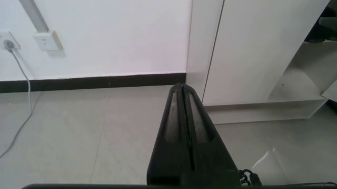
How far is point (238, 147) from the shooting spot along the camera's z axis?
0.628 meters

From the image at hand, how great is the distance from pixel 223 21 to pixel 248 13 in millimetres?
56

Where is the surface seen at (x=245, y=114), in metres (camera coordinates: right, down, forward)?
(0.322, 0.074, 0.703)

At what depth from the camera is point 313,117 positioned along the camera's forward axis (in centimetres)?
73.2

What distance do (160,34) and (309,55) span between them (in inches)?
22.82

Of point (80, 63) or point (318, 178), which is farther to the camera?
point (80, 63)

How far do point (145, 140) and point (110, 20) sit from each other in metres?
0.444

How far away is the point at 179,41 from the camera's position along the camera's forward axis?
0.680 metres

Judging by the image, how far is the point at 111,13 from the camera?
585 mm

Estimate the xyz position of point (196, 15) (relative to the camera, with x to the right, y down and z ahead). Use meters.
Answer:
(0.094, -0.257, 0.533)

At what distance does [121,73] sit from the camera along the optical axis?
2.485ft

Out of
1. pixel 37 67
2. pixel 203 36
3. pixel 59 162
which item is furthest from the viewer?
pixel 37 67

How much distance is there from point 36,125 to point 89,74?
0.917 feet

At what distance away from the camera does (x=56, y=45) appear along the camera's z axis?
617mm

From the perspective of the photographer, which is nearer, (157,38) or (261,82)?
(261,82)

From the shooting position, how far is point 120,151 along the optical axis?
23.85 inches

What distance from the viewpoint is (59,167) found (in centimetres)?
56.4
